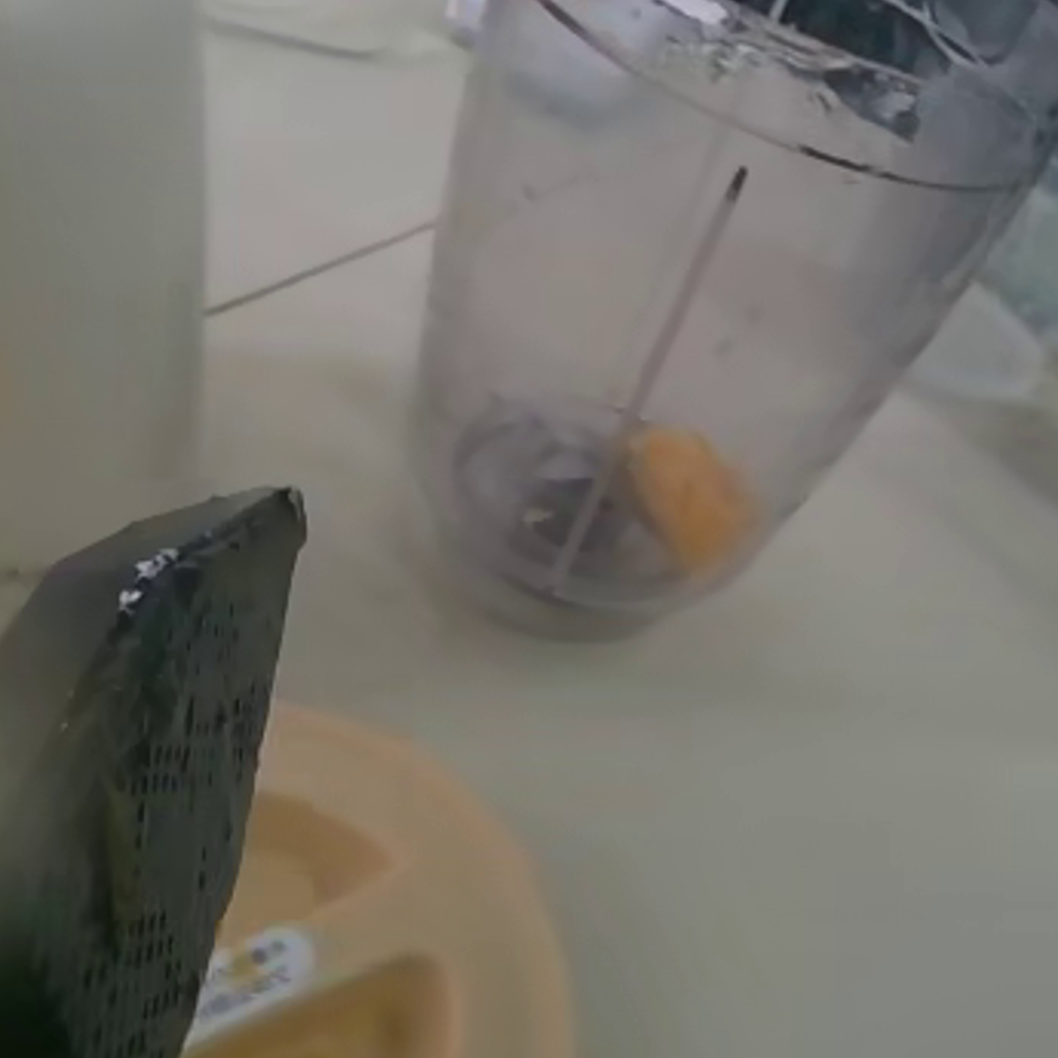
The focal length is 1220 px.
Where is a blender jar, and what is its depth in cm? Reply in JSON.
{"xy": [740, 170], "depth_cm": 21.9}
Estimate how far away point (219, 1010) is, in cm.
19.2
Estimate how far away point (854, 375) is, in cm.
25.3
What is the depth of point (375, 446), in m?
0.347
